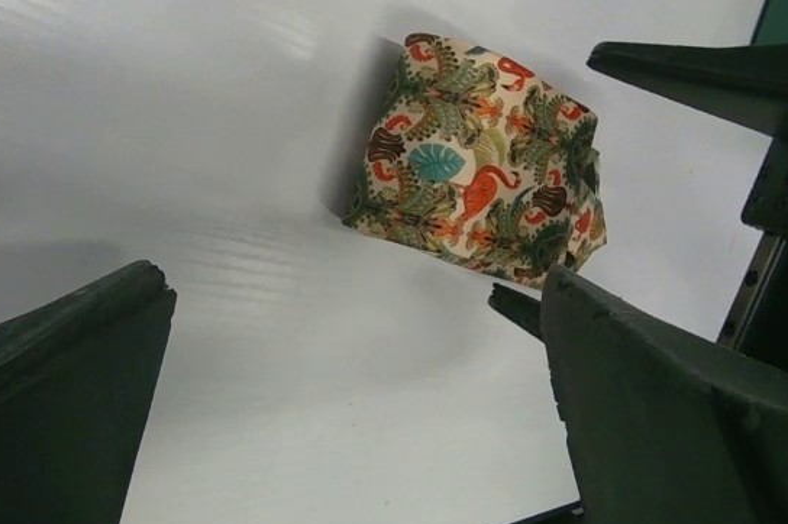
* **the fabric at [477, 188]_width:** 7 centimeters
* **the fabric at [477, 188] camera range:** 20 centimeters
